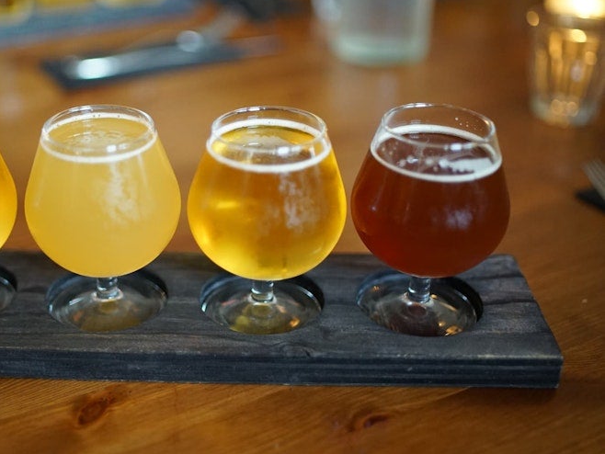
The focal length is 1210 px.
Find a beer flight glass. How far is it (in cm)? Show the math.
Position in the image: (428, 214)
Edge pixels: (416, 334), (441, 106)
Size in pixels = sqrt((441 - 416)^2 + (334 - 106)^2) = 229 px
Actual size: about 10.7 cm
Depth = focal length * actual size / size in pixels = 1210 * 10.7 / 229 = 56.5 cm
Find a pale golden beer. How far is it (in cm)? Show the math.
Position in the image: (265, 215)
Edge pixels: (257, 333), (272, 107)
Size in pixels = sqrt((272 - 257)^2 + (333 - 107)^2) = 226 px
Actual size: about 10.5 cm
Depth = focal length * actual size / size in pixels = 1210 * 10.5 / 226 = 56.2 cm
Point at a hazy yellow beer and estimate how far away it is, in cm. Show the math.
Position in the image: (102, 193)
Edge pixels: (85, 108), (115, 274)
Size in pixels = sqrt((115 - 85)^2 + (274 - 108)^2) = 169 px
Actual size: about 7.8 cm
Depth = focal length * actual size / size in pixels = 1210 * 7.8 / 169 = 55.8 cm
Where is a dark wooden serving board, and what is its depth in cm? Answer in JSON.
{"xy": [201, 339], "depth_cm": 56.3}
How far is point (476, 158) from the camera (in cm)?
55.6
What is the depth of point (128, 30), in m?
1.004
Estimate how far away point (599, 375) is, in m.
0.557
